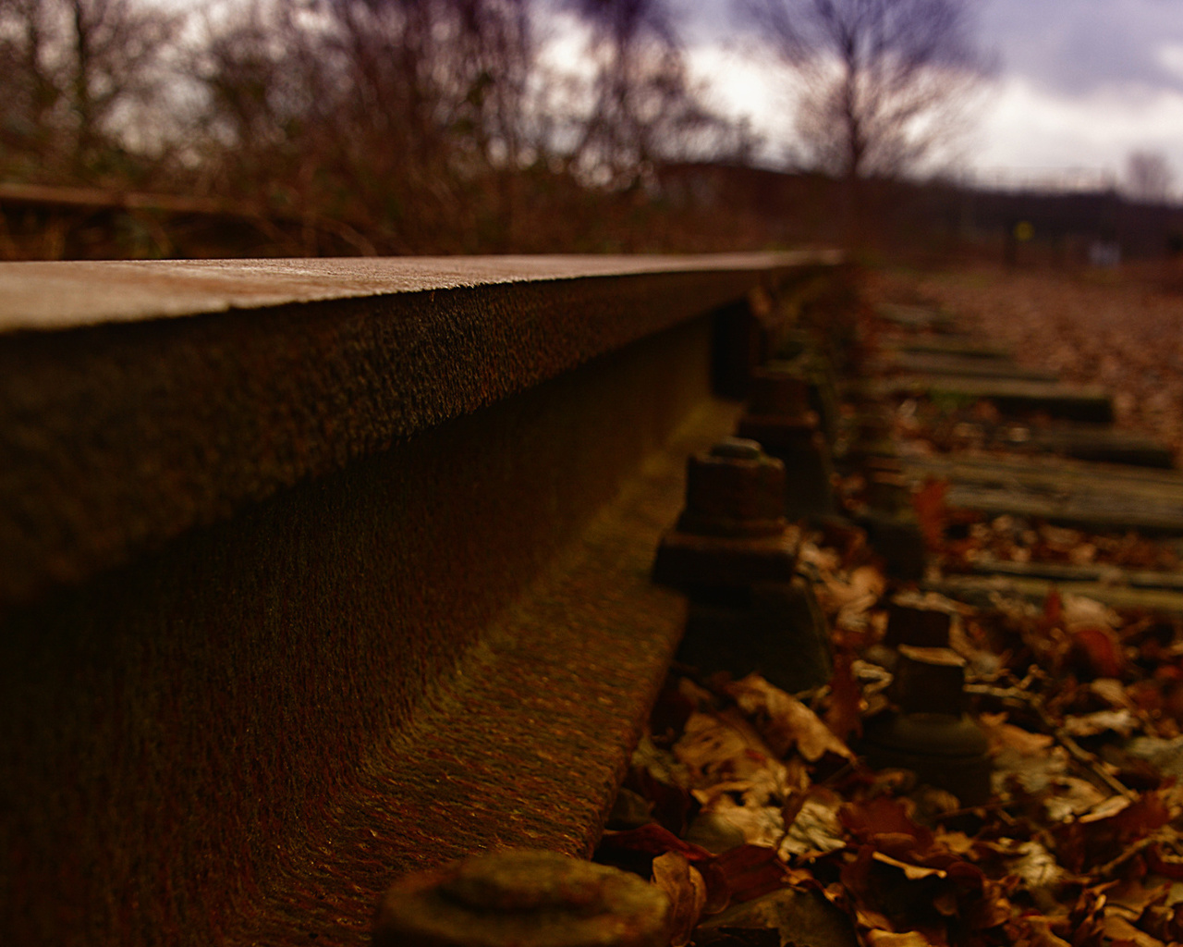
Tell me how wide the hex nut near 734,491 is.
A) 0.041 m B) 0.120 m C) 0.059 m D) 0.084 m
A) 0.041 m

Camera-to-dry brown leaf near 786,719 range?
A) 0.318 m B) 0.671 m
B) 0.671 m

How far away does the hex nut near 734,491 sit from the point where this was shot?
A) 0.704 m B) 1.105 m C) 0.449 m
A) 0.704 m

